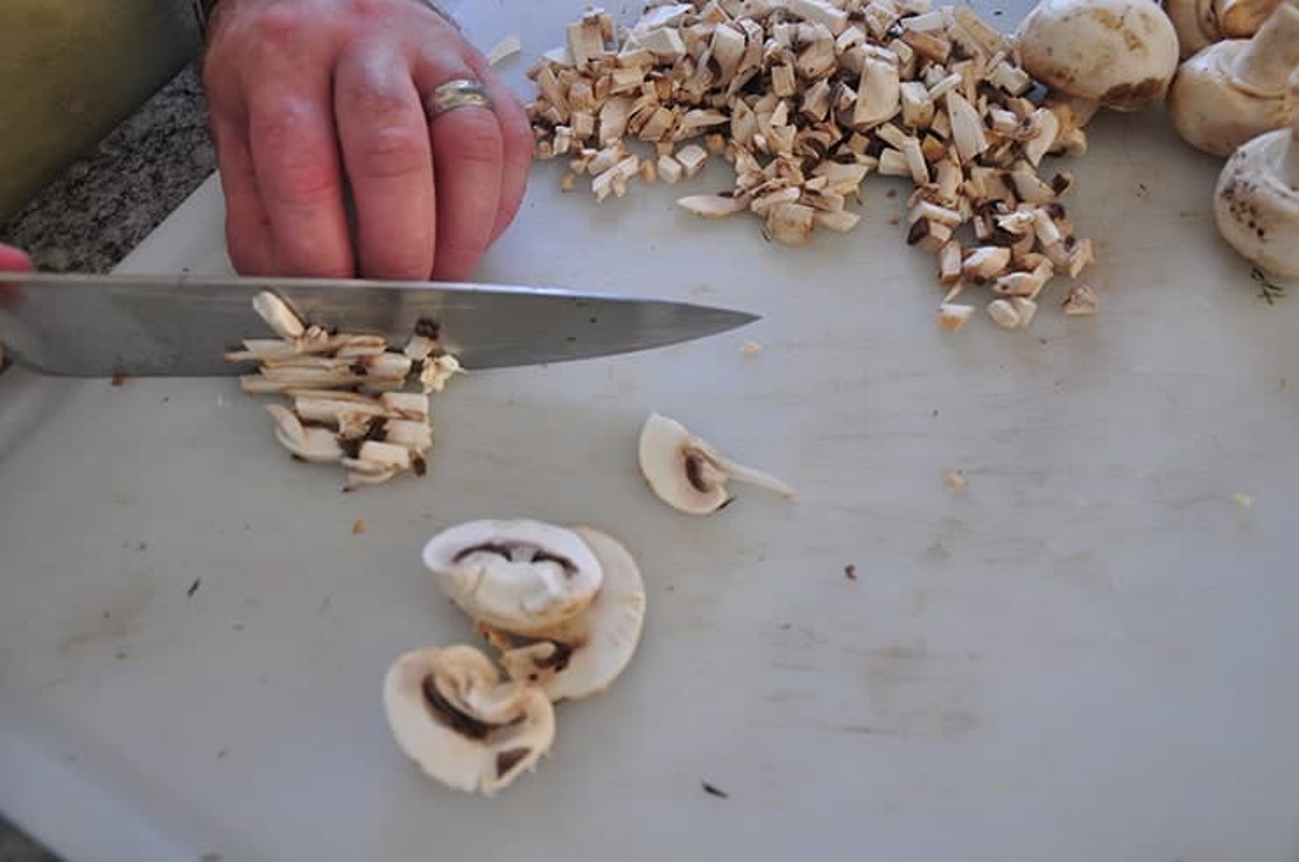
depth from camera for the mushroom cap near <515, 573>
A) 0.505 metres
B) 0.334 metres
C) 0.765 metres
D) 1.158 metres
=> B) 0.334 metres
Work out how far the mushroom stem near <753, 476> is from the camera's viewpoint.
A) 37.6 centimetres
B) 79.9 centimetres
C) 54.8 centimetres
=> A) 37.6 centimetres
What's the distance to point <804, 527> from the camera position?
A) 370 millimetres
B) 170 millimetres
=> A) 370 millimetres
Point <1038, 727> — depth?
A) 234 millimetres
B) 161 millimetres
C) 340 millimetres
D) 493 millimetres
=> C) 340 millimetres
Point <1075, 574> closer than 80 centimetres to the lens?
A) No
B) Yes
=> B) Yes
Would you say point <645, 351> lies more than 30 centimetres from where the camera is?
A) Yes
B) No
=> A) Yes
